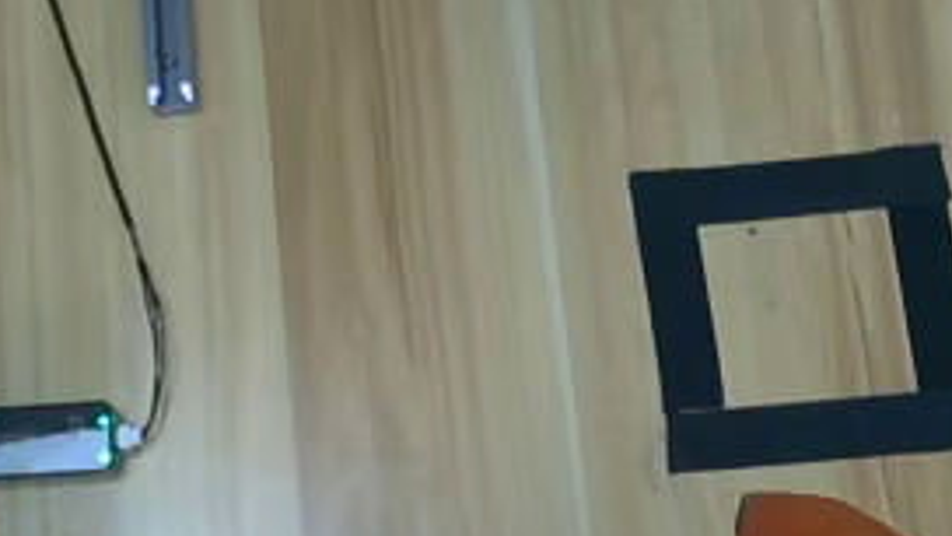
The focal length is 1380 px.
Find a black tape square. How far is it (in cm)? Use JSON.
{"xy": [901, 180], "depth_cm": 45.2}
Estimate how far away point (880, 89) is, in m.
0.46
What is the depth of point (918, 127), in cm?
45.4
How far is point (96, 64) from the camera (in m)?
0.47
